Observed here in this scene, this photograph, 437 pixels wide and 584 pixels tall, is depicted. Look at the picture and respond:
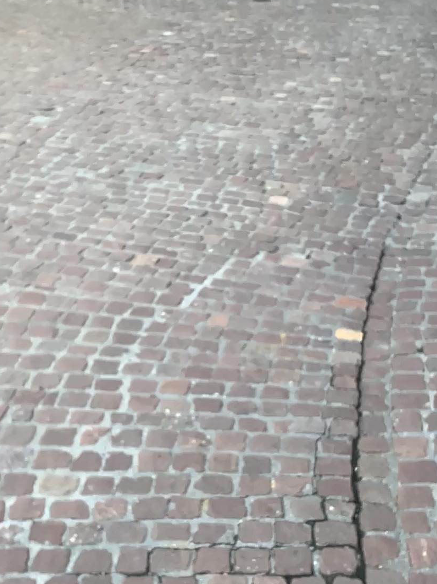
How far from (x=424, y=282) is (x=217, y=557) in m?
1.73

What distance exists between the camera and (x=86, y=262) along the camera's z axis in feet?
11.8

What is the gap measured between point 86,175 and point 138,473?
8.25 ft

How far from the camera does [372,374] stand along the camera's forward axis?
2.81 m

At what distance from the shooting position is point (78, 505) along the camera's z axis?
2.23 metres

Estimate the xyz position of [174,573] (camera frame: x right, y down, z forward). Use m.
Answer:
(-0.11, 0.67, 2.00)

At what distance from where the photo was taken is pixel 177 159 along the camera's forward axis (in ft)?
15.7

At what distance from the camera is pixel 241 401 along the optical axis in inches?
105

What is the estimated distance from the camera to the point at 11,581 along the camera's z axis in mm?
1975

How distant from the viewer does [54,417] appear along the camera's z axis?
2.58 metres

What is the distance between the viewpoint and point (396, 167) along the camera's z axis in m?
4.67

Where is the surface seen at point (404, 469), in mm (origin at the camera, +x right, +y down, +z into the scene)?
(516, 492, 2344)

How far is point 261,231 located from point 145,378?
133 cm

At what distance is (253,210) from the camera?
4126 millimetres

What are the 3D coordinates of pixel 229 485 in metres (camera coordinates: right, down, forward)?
(0.03, 0.53, 2.29)
